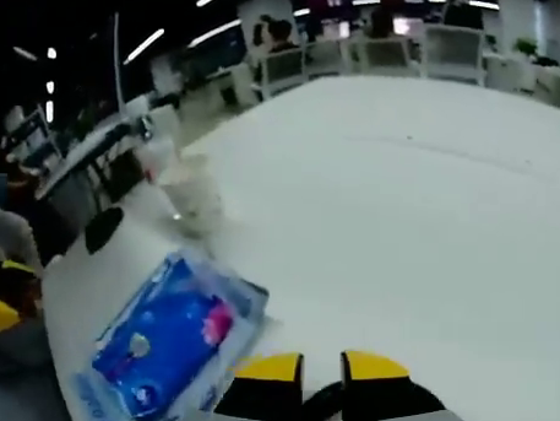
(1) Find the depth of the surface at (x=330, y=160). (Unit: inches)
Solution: About 14.8 inches.
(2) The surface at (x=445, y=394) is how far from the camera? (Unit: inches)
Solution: About 4.3 inches.
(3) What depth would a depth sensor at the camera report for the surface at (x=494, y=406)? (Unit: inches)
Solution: About 3.3 inches.
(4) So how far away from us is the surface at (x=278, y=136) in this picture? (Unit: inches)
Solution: About 19.8 inches.
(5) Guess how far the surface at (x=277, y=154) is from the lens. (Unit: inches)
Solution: About 17.3 inches.
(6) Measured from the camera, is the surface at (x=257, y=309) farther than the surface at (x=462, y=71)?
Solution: No.
